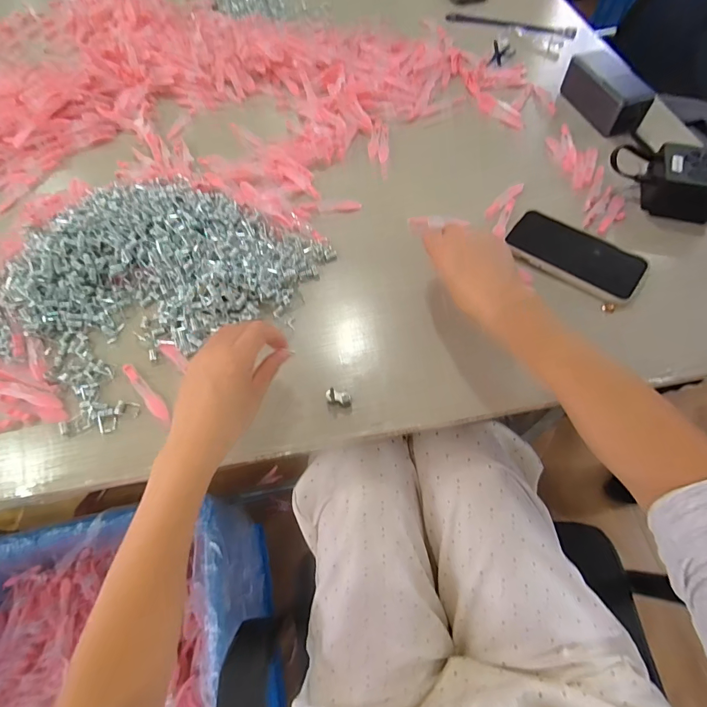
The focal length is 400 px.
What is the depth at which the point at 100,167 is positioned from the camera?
0.599 metres

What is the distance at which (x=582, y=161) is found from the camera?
0.513 meters

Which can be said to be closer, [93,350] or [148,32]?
[93,350]

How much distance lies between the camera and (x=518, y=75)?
0.603 meters

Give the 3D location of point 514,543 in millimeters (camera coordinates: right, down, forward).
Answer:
(158, 187, 396)

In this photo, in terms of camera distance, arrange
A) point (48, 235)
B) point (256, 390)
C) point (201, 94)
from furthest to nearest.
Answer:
point (201, 94) → point (48, 235) → point (256, 390)

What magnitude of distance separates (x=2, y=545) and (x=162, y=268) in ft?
1.973

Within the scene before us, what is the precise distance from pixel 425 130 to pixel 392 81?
0.320 feet

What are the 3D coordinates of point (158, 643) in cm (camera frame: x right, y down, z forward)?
(-13.5, 20.0, 27.9)

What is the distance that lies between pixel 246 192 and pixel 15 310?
11.44 inches

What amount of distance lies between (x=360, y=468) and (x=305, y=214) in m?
0.312

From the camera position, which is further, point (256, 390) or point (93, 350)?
point (93, 350)

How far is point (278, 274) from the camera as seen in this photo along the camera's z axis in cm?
44.7

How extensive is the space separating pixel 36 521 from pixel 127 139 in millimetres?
966

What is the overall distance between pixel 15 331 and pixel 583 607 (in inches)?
25.76

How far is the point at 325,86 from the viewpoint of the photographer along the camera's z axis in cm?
61.5

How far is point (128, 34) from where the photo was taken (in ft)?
2.240

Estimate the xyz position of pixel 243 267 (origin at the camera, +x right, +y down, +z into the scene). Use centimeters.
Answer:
(-12.1, -9.5, 44.4)

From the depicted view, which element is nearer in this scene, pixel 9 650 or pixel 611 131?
pixel 611 131

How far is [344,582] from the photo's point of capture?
0.397m

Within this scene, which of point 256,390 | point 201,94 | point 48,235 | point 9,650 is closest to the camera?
point 256,390

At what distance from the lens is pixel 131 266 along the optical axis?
0.463 m

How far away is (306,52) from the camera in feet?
2.074
